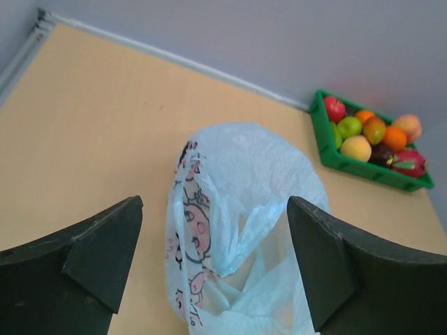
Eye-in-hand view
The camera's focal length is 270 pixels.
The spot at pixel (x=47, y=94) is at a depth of 493 mm.
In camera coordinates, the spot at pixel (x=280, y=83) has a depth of 769 mm.
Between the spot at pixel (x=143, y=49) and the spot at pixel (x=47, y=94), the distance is 262 mm.
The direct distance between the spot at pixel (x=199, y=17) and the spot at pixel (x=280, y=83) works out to 284 mm.
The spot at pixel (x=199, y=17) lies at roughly 614 mm from the camera.
